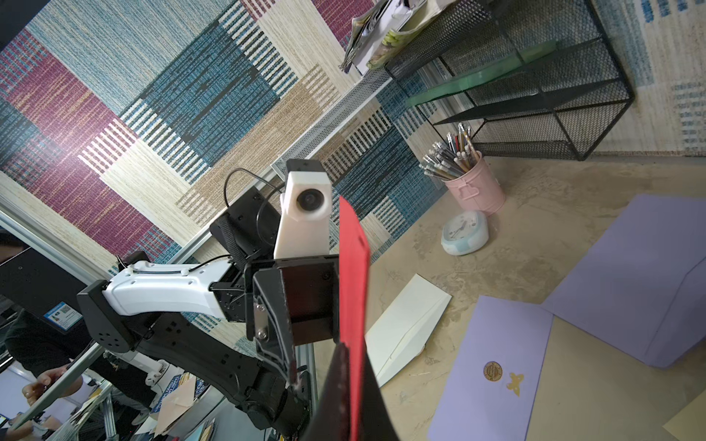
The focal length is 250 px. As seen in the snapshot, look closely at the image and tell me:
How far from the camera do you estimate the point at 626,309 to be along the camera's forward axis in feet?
0.962

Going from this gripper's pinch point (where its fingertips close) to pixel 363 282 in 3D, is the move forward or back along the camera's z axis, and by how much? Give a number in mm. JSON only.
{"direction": "back", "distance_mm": 24}

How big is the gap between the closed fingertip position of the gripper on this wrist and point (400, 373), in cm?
41.1

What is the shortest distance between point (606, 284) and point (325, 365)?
1.756 feet

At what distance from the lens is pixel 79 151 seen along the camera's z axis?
1.971 feet

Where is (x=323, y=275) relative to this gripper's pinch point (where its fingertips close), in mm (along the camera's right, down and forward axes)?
(-22, -7, 112)

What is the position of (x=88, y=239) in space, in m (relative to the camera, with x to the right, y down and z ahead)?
(-0.682, 0.053, 0.649)

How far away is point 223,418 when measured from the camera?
2.368 feet

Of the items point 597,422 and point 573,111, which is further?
point 573,111

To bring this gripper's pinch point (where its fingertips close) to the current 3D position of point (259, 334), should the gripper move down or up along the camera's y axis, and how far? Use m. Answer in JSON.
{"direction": "down", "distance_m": 0.034}

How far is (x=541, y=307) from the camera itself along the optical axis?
1.168ft

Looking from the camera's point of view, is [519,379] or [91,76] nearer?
[519,379]

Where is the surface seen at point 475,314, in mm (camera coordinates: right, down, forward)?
(215, 151, 419)

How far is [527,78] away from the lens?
0.503 metres

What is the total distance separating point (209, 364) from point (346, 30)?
76.9 centimetres

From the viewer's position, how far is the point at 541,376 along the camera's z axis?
0.304 metres

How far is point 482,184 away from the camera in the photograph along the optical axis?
531 millimetres

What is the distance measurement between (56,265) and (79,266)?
0.080 m

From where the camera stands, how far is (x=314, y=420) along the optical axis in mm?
61

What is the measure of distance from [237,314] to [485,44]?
26.11 inches

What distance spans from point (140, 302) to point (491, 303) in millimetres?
532

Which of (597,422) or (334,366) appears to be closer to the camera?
(334,366)

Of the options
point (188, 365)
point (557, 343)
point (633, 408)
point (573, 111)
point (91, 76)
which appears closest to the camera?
point (633, 408)

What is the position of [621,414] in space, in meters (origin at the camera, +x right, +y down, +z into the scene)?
(0.269, 0.180, 0.244)

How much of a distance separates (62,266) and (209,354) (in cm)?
53.0

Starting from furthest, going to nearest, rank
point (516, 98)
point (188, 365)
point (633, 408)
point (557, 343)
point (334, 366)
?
point (516, 98) → point (188, 365) → point (557, 343) → point (633, 408) → point (334, 366)

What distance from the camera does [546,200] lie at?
0.481m
